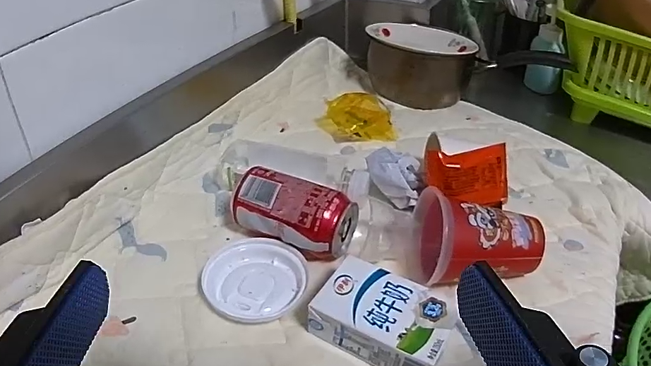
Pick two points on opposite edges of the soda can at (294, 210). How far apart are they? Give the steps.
Real size ≈ 5.9 cm
Opposite edges: (283, 241), (306, 180)
Size in the image = √((306 - 283)² + (241 - 180)²) = 65 px
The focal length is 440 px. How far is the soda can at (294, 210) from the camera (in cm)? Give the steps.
Depth = focal length · real size / size in the image = 440 · 5.9 / 65 = 39.9 cm
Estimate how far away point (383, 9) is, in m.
0.776
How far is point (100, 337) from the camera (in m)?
0.328
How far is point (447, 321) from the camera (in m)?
0.289
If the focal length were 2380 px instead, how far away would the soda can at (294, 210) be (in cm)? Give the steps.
Depth = focal length · real size / size in the image = 2380 · 5.9 / 65 = 216.0 cm
